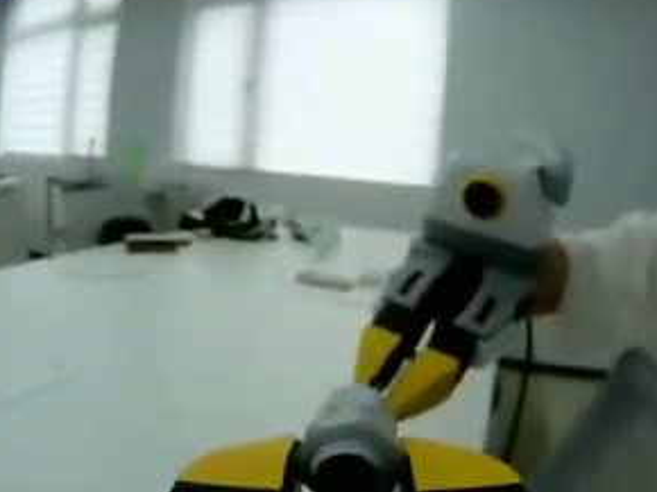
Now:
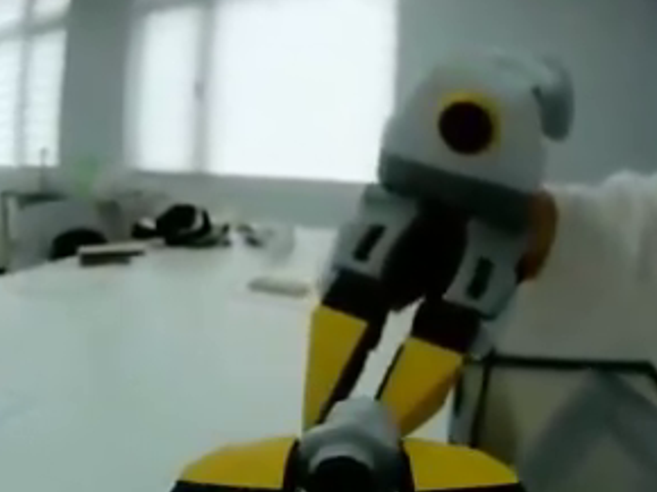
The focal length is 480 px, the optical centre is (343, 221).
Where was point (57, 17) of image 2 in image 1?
[109, 10]
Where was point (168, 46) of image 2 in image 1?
[220, 43]
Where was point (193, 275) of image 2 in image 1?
[239, 266]
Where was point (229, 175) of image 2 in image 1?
[278, 172]
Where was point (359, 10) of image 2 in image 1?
[410, 13]
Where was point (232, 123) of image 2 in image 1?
[282, 121]
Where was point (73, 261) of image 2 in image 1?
[120, 247]
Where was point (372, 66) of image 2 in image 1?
[422, 70]
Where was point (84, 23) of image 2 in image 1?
[136, 17]
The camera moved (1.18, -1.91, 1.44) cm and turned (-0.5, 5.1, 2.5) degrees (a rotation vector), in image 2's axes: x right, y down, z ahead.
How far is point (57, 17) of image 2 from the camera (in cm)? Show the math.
Match in image 1: (109, 10)
Lens distortion: too large to triangulate
Estimated depth ≈ 280.3 cm
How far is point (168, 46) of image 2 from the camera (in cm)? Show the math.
Match in image 1: (220, 43)
Lens distortion: too large to triangulate
Estimated depth ≈ 266.1 cm
